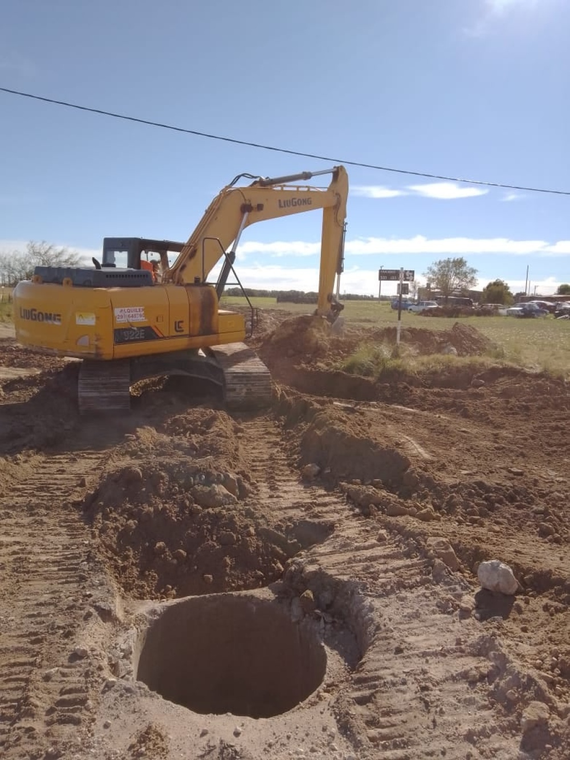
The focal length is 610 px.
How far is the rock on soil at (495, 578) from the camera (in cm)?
450.8
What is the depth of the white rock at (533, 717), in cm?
331.4
